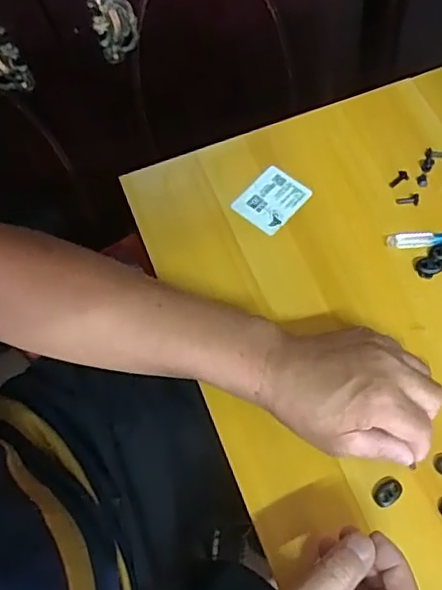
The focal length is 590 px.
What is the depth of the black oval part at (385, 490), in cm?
42.8
